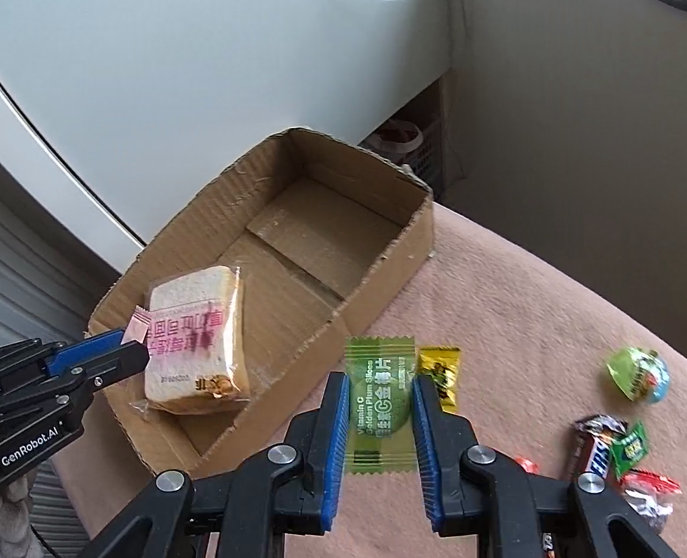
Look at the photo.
Prompt: Does pixel (152, 70) or pixel (455, 13) sit farther from the camera?
Response: Pixel (455, 13), by depth.

Prompt: Is pixel (563, 45) nearer than 30 centimeters to the camera or not? (yes/no)
Response: No

Prompt: Tell me the distance from the viewpoint to pixel (634, 244).
Response: About 58.6 centimeters.

Prompt: Check which of pixel (498, 134) and pixel (605, 153) is farther from the camera.
Response: Probably pixel (498, 134).

Prompt: Give me the depth of pixel (140, 420).
Response: 22.1 centimeters, roughly.

